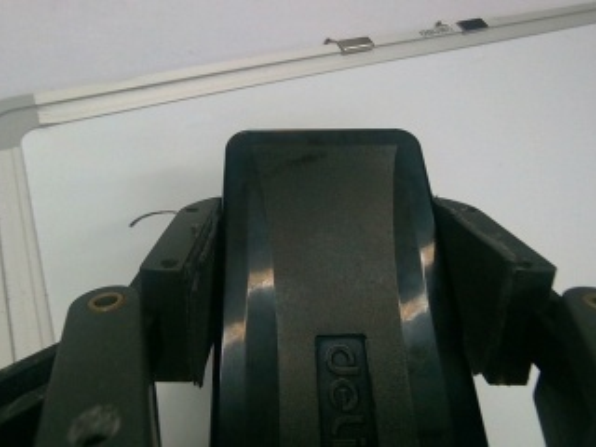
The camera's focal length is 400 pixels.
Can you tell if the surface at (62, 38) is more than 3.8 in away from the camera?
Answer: Yes
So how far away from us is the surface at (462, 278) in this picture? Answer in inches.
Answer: Looks like 3.1 in.
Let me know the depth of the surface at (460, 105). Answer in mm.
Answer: It's 200 mm away.
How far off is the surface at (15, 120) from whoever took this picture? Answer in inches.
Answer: It's about 5.8 in away.
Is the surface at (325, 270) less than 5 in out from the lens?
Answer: Yes
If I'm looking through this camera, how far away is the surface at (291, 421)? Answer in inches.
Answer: 2.6 in from the camera.
